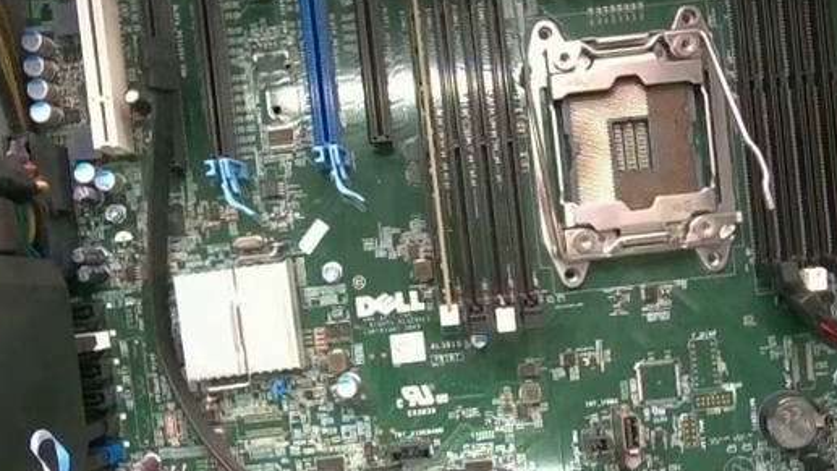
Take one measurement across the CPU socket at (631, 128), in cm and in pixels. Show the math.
True span: about 8.3 cm
Edges: (622, 36), (644, 252)
Span in the image = sqrt((644 - 622)^2 + (252 - 36)^2) = 217 px
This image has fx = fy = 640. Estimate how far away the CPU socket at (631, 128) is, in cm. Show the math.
Depth = focal length * true span / span in the image = 640 * 8.3 / 217 = 24.5 cm
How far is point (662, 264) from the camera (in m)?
0.248
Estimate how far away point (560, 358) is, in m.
0.249
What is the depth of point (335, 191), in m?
0.249
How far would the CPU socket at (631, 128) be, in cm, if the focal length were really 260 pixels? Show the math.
Depth = focal length * true span / span in the image = 260 * 8.3 / 217 = 9.9 cm
